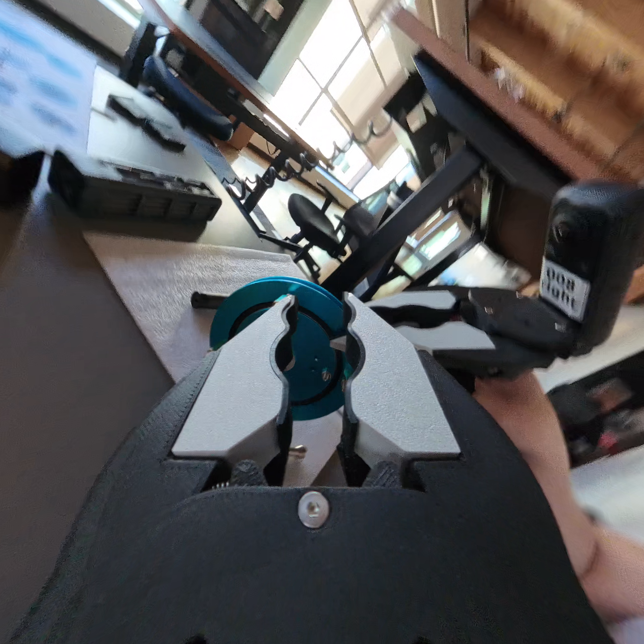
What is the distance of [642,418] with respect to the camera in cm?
337.4

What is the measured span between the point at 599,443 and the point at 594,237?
4393 mm

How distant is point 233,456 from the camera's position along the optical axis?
0.06 meters

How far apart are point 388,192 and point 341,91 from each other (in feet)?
10.35

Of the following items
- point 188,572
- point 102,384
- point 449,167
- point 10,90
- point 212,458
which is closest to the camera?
point 188,572

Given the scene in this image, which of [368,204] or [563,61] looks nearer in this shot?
[368,204]

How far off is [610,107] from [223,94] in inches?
186.22

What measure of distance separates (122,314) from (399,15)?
2.850ft

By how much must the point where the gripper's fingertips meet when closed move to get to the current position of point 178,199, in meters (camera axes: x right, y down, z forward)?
(-0.164, -0.127, 0.158)

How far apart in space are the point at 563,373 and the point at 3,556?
602.1 centimetres

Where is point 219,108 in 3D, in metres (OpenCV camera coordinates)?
(-0.745, -1.552, 1.964)

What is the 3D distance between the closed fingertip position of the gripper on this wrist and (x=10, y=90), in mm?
397

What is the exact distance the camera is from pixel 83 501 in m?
0.13

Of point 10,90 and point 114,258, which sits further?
point 10,90

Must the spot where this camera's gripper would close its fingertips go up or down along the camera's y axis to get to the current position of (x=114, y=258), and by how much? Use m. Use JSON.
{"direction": "up", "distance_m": 0.041}

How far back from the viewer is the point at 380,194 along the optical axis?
82.54 inches

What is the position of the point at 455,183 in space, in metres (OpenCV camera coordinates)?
(0.319, -0.330, 0.646)

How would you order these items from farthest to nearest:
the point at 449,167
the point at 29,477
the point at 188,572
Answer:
1. the point at 449,167
2. the point at 29,477
3. the point at 188,572

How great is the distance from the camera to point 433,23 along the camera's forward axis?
3.74 metres

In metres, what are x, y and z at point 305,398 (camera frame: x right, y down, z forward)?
(-0.013, 0.060, 0.211)

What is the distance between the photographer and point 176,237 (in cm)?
31.2

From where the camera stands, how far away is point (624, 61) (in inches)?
111.93

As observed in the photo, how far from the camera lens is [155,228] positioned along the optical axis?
0.967 feet

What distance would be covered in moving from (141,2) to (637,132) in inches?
175.81

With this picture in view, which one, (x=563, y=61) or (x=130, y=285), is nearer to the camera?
(x=130, y=285)

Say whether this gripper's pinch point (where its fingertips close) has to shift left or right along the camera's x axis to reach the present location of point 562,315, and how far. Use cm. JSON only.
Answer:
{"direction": "right", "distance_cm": 16.8}

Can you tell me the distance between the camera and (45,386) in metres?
0.15
